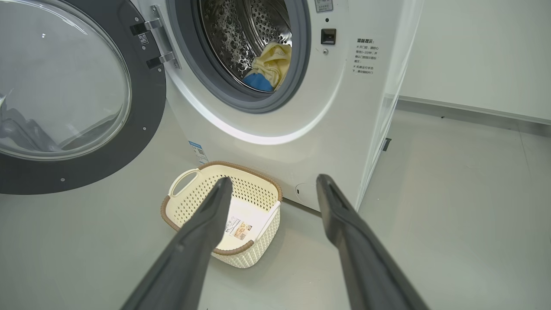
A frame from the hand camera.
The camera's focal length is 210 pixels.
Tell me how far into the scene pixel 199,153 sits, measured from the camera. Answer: 77.5 cm.
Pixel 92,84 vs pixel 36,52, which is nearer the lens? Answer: Pixel 36,52.
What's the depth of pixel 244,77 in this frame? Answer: 61.8 cm.
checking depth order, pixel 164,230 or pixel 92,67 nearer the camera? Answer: Pixel 92,67.
